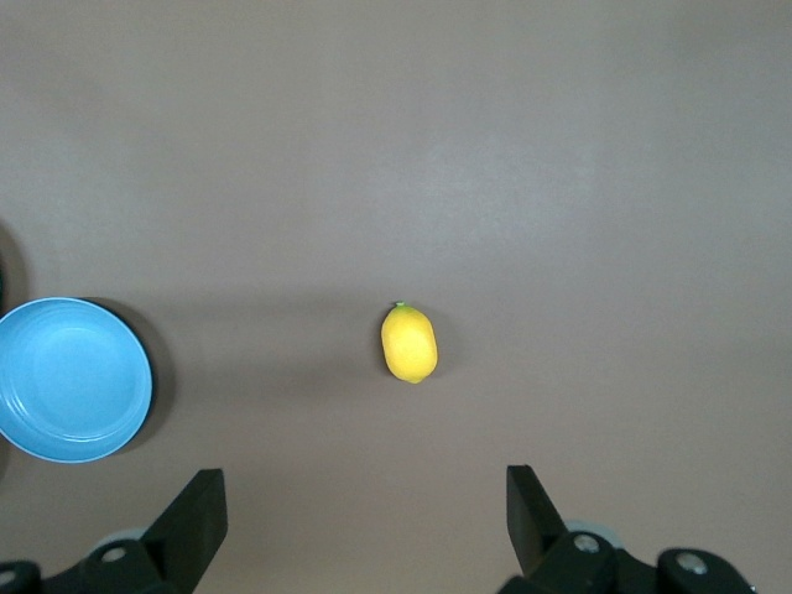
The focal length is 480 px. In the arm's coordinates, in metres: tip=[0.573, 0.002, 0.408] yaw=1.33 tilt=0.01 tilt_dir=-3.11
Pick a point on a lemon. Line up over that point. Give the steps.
Lemon: pixel (408, 334)
Where the gripper would land: (387, 315)
Gap right in the picture ≈ 0.024 m
Gap up in the picture ≈ -0.018 m
Picture right, in the arm's axes = (cos(yaw), sin(yaw)) = (cos(1.33), sin(1.33)) = (0.238, 0.971)
Picture up, in the arm's axes = (-sin(yaw), cos(yaw)) = (-0.971, 0.238)
Move = gap right * picture right + gap up * picture up = 0.024 * (0.238, 0.971) + (-0.018) * (-0.971, 0.238) = (0.023, 0.019) m
Goal = tip + move = (0.573, 0.002) + (0.023, 0.019) = (0.596, 0.021) m
Distance to move = sqrt(0.023^2 + 0.019^2) = 0.030 m
Lined up already (within 0.02 m)? 0.030 >= 0.02, so no
